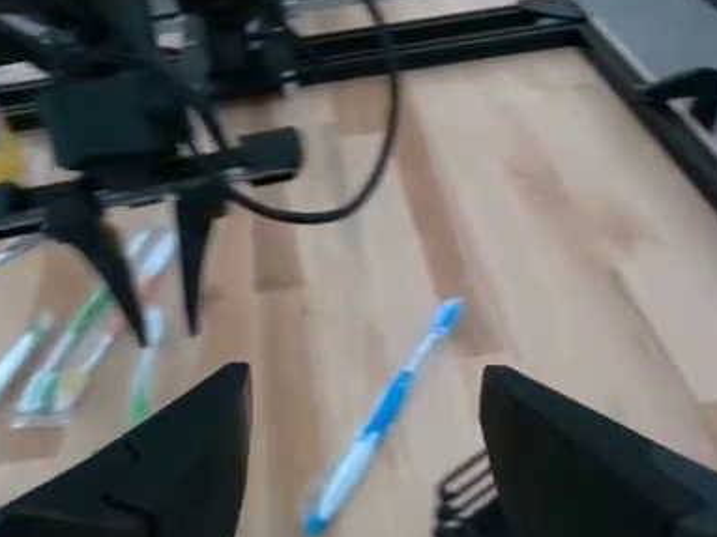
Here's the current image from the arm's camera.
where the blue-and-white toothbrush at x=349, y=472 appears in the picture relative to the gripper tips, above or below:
below
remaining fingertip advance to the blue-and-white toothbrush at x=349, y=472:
19.2 centimetres
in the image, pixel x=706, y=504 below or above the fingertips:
below
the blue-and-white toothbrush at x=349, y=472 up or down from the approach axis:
down
